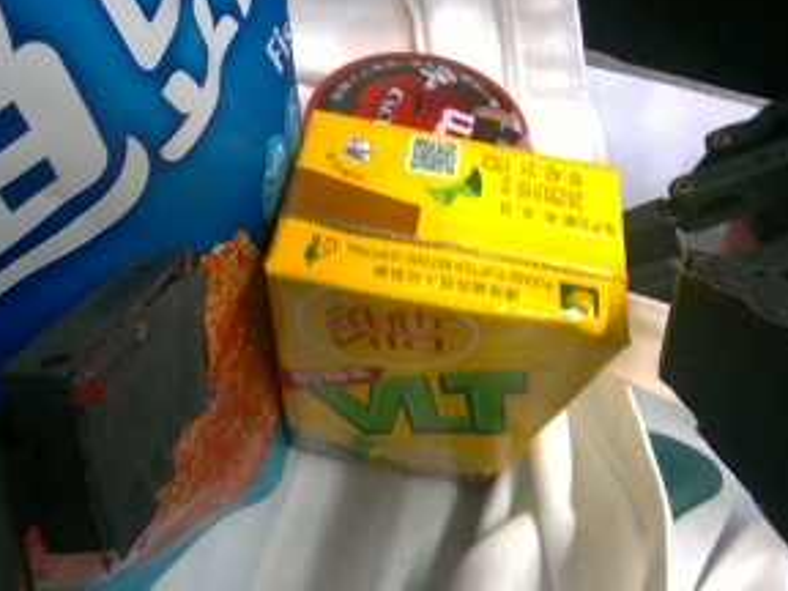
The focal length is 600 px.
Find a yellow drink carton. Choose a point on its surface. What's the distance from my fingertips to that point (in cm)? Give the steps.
Where the fingertips would meet: pixel (431, 302), depth ≈ 11.4 cm
Yellow drink carton: pixel (444, 310), depth ≈ 10.3 cm
Ahead = object depth − fingertip depth = 10.3 − 11.4 = -1.1 cm
Right of the fingertips ≈ 0.1 cm
Down from the fingertips ≈ 0.1 cm
Straight-line distance = √(ahead² + right² + down²) = √((-1.1)² + 0.1² + 0.1²) = 1.1 cm
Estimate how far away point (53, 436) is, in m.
0.059
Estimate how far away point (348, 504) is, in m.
0.181
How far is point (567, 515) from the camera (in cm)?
15.2
